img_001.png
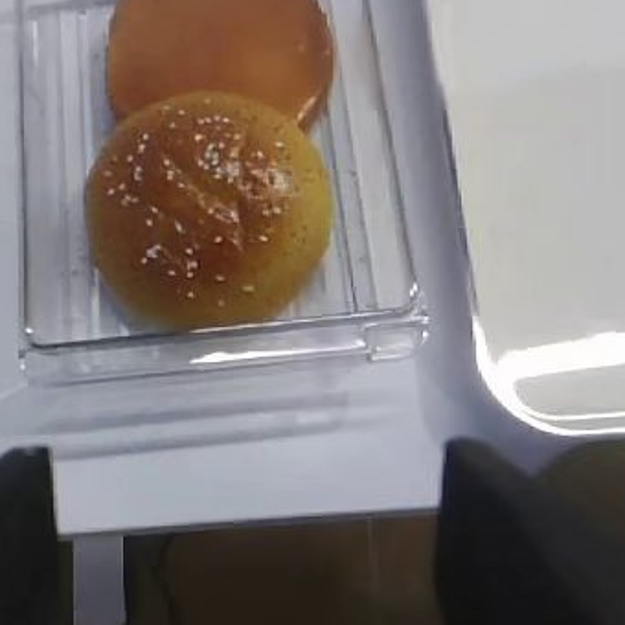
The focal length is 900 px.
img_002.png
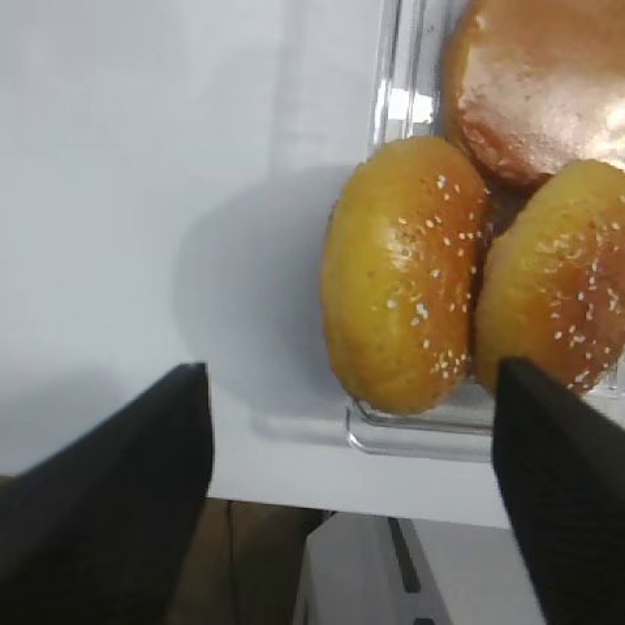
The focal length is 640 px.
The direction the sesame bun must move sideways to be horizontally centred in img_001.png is right.
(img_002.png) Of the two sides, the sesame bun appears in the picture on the right.
